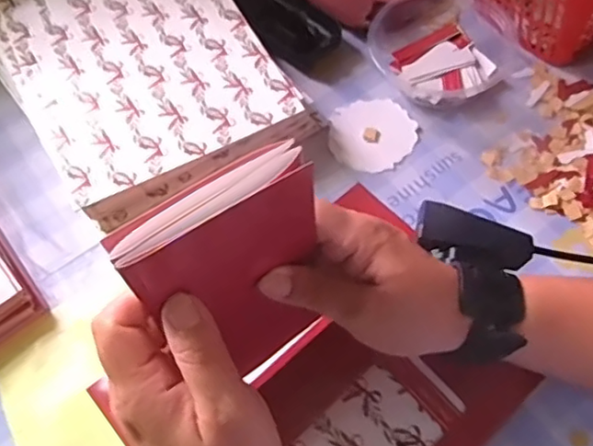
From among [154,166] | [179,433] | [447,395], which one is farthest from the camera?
[154,166]

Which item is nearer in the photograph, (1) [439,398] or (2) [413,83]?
(1) [439,398]

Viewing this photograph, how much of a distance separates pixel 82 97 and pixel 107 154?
0.065m

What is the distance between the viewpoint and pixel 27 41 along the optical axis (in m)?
0.519

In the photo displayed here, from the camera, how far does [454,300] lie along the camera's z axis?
310mm

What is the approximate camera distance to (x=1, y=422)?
1.367 ft

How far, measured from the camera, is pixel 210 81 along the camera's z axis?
0.474m

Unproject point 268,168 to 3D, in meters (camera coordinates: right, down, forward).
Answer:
(-0.011, -0.022, 0.252)

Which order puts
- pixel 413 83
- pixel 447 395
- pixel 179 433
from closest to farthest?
pixel 179 433
pixel 447 395
pixel 413 83

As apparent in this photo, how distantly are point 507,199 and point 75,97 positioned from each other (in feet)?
1.096

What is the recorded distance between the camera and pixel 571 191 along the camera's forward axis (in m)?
0.428

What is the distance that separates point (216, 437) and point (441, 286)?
0.433ft

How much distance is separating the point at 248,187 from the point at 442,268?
12.3cm

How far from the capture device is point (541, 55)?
19.55 inches

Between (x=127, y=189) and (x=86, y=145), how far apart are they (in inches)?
1.93

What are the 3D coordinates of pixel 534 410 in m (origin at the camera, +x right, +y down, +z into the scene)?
(0.146, 0.115, 0.359)

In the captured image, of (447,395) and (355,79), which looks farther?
(355,79)

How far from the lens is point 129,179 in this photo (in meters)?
0.434

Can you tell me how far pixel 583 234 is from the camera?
0.416 metres

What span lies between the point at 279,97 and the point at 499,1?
0.666 feet

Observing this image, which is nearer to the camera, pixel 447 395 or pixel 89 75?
pixel 447 395

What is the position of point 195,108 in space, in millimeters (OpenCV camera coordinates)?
(-74, -85, 462)

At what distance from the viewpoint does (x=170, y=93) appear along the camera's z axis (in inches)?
18.60
